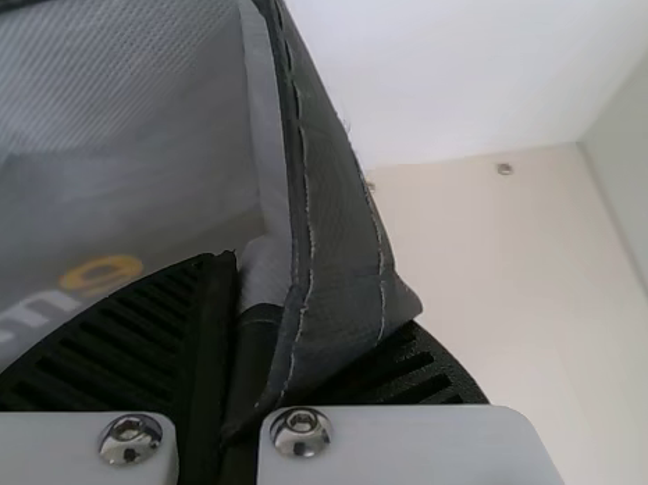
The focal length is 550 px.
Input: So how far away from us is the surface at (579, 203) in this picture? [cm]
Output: Depth: 55.1 centimetres.
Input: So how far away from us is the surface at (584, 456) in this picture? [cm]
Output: Depth: 44.9 centimetres.
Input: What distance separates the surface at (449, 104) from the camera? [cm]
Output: Depth: 49.0 centimetres.
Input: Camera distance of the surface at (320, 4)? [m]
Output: The surface at (320, 4) sits about 0.363 metres away.
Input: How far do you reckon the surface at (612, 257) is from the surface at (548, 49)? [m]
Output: About 0.207 metres, straight-line.
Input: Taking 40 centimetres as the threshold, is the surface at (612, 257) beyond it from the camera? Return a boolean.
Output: true
